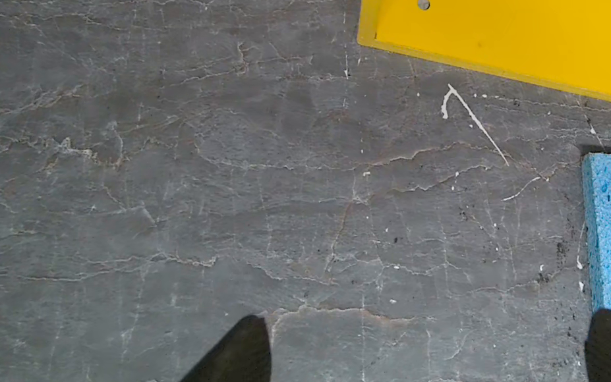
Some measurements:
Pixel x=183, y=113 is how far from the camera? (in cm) ~31.4 cm
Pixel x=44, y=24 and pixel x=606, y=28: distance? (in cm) ~40.1 cm
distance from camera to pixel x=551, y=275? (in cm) ~28.3 cm
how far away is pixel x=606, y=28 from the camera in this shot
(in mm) ~293 mm
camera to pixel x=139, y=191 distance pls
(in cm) ~30.9 cm
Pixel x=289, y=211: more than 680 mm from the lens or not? No
